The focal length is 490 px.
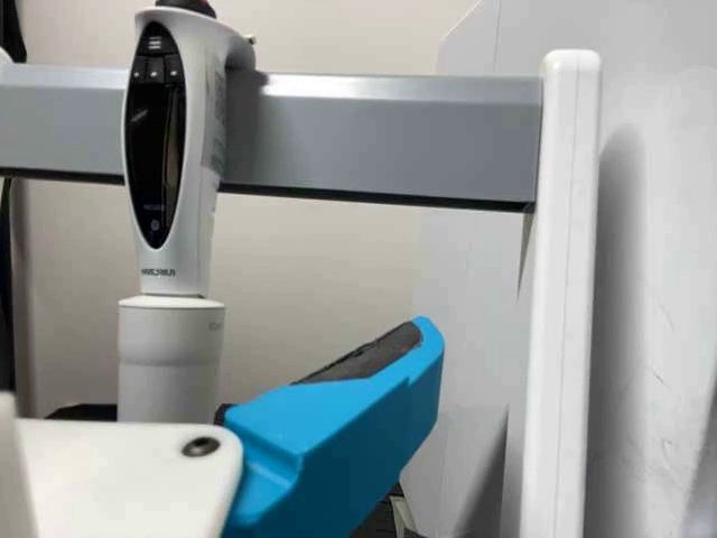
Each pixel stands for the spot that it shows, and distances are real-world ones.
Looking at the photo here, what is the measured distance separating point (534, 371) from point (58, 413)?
3.423ft

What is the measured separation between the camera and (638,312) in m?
0.189

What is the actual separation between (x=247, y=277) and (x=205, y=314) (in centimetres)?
71.0

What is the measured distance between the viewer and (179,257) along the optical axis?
7.15 inches

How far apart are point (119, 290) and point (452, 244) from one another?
0.737 meters

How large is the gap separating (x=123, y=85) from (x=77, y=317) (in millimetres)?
855

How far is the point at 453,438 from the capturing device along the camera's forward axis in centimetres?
35.2

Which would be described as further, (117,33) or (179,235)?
(117,33)

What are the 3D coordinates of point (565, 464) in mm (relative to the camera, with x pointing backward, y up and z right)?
(-164, -65, 69)

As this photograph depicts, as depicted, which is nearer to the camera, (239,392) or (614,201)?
(614,201)

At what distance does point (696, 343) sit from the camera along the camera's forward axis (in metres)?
0.163

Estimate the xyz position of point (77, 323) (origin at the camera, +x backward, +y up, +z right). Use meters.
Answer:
(-0.933, -0.101, -0.528)

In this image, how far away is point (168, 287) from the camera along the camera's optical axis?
0.180 m

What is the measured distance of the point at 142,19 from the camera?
0.599 ft

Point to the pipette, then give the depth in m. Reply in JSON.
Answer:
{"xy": [171, 191], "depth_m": 0.181}

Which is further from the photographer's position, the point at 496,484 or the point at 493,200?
the point at 496,484

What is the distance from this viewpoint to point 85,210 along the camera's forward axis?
89.7 centimetres

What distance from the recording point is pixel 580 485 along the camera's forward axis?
163 millimetres
